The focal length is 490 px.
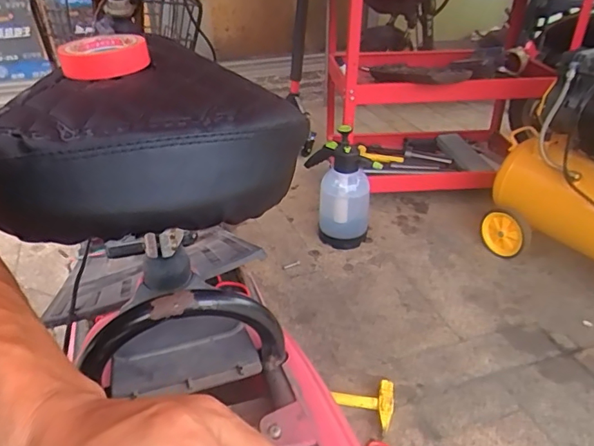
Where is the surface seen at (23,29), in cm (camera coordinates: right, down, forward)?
(-97.7, -69.2, 173.3)

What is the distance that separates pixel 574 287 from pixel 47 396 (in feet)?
4.496

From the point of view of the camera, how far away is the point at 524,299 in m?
1.221

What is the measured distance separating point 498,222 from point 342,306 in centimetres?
52.4

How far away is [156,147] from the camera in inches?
9.96

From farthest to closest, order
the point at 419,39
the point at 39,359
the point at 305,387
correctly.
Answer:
1. the point at 419,39
2. the point at 305,387
3. the point at 39,359

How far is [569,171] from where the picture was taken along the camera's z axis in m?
1.255

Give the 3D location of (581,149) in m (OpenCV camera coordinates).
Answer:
(0.761, -0.196, 1.297)

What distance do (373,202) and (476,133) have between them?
643 millimetres

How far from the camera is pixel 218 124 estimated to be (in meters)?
0.267

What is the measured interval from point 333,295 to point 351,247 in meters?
0.198

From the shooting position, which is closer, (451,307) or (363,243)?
(451,307)

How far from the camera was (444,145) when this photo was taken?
6.093ft

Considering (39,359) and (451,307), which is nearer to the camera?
(39,359)

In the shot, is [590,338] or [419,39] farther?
[419,39]

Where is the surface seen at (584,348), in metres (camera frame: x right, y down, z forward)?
(0.647, 0.283, 1.094)

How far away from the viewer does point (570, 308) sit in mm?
1221

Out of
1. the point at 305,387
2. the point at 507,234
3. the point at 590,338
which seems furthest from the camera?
the point at 507,234

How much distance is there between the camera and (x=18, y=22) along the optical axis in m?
1.712

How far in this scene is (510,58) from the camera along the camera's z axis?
168.7 cm

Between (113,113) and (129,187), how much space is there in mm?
42

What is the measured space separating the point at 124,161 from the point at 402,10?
2.330 meters

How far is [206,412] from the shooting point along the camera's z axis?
0.673ft
